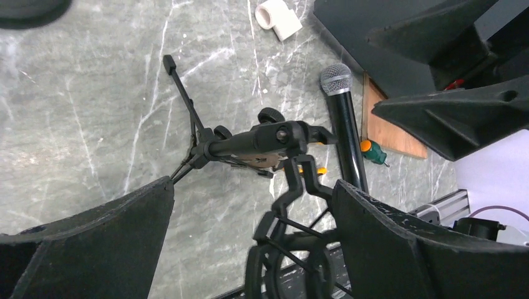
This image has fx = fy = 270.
Suppose the photo is turned upside down. Does the microphone at (337, 76) end up nearer the bottom than the white pipe elbow at (276, 17)?
1: yes
2: no
2: no

Suppose the wrist-camera picture is spun 180 degrees. Of the microphone at (337, 76) or the white pipe elbow at (276, 17), which ends up closer to the image's top?
1: the white pipe elbow
2: the microphone
2: the microphone

